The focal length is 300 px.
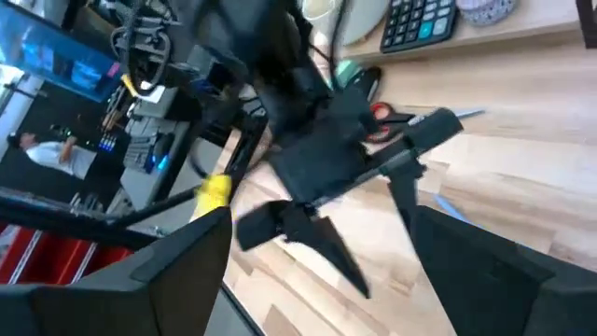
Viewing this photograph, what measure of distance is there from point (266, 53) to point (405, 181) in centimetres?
13.0

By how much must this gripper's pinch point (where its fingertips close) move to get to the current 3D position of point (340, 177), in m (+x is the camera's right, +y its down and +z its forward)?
(0.018, -0.012, 0.085)

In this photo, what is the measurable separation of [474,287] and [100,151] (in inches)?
195.11

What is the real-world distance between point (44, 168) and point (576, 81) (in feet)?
16.612

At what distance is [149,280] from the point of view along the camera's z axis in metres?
0.058

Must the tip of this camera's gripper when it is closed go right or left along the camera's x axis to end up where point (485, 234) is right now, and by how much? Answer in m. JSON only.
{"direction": "right", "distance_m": 0.040}

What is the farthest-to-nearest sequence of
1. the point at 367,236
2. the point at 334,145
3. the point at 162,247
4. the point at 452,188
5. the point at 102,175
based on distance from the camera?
the point at 102,175
the point at 367,236
the point at 452,188
the point at 334,145
the point at 162,247

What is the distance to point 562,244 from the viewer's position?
0.280 meters

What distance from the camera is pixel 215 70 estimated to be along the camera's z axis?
24.7 centimetres

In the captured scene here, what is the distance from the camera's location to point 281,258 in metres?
0.563

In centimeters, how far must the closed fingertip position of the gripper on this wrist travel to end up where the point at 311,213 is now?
12.2

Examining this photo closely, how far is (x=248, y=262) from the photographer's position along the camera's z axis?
629mm

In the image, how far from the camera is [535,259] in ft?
0.217

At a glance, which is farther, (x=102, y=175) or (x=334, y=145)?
(x=102, y=175)

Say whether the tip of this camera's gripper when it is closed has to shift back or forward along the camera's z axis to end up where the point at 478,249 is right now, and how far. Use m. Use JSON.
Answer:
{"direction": "back", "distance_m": 0.036}

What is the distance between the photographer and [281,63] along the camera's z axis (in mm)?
212

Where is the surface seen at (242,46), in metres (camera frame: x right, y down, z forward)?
(-0.033, -0.073, 0.183)

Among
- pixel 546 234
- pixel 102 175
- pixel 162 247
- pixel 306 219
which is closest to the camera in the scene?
pixel 162 247

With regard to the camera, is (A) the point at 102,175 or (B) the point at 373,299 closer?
(B) the point at 373,299

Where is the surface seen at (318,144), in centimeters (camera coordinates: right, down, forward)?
(1.4, -1.5, 19.4)

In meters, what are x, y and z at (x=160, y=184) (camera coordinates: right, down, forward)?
(-0.449, 0.055, 1.002)

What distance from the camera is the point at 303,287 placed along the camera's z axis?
1.632ft

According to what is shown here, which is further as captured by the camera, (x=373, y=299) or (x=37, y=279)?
(x=37, y=279)

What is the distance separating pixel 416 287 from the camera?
0.363 metres

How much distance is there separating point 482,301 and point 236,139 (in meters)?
0.851

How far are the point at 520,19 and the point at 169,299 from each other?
0.453 m

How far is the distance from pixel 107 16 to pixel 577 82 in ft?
1.767
